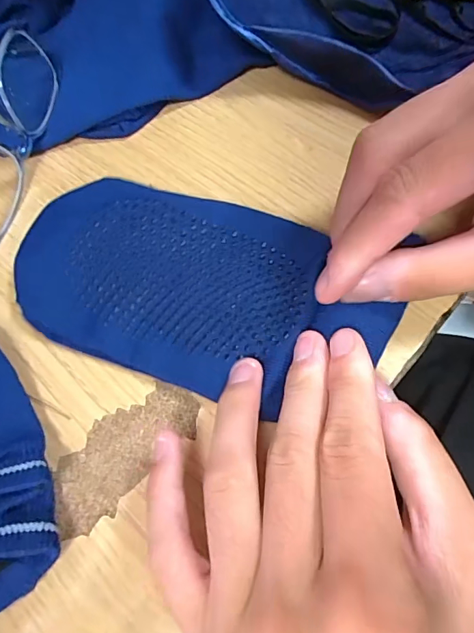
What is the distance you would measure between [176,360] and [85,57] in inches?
7.52

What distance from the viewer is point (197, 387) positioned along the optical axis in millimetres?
181

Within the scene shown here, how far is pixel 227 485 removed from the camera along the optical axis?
136 millimetres

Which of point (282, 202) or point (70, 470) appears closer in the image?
point (70, 470)

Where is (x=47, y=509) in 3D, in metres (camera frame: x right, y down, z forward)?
(-0.070, 0.071, 0.165)

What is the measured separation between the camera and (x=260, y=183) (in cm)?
22.8

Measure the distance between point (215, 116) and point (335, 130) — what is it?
0.066m

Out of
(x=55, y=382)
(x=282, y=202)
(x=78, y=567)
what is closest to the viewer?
(x=78, y=567)

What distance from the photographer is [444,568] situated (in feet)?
0.434

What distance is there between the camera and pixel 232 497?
0.439ft

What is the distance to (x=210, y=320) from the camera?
0.192 metres

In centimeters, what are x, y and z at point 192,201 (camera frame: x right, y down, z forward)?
(-2.0, -5.3, 20.7)

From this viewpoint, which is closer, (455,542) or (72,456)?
(455,542)

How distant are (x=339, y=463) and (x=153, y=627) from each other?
92mm

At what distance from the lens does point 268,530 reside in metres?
0.127

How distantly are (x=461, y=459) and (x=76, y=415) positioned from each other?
0.940ft

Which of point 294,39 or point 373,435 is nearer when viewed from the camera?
point 373,435

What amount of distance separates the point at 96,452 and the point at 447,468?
0.427 feet

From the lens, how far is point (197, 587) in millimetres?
134

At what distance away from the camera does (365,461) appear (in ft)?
0.419

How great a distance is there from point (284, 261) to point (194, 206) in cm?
4.9

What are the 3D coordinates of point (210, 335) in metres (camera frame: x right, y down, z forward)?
(-0.011, 0.008, 0.189)

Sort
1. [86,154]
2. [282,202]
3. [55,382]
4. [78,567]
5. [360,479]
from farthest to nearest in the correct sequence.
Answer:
1. [86,154]
2. [282,202]
3. [55,382]
4. [78,567]
5. [360,479]
